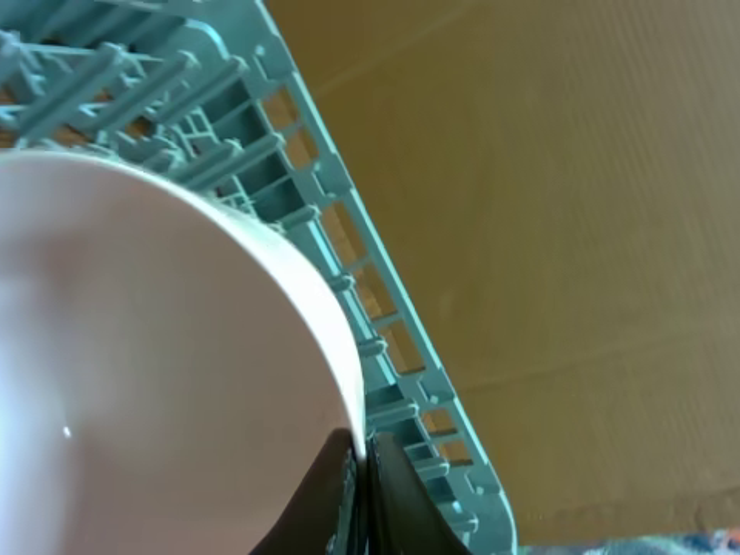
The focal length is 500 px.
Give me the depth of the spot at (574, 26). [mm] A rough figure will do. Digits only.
447

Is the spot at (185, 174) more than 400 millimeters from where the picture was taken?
Nope

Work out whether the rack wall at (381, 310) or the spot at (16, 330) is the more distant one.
rack wall at (381, 310)

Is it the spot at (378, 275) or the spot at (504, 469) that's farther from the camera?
spot at (504, 469)

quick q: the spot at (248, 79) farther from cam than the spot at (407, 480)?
Yep

